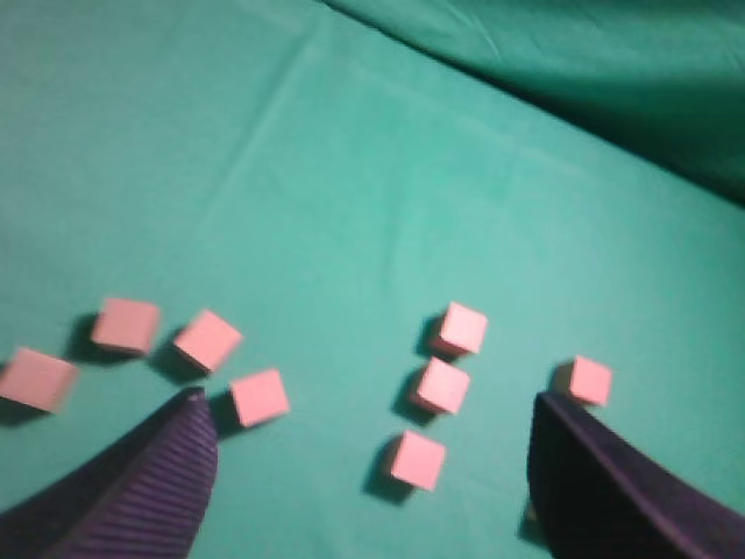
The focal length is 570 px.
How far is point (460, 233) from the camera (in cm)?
46.7
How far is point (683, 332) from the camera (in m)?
0.49
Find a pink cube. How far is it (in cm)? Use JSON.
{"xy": [37, 379], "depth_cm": 33.2}
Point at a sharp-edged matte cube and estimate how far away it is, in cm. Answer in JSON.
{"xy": [440, 390], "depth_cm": 39.0}
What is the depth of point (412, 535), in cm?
38.3
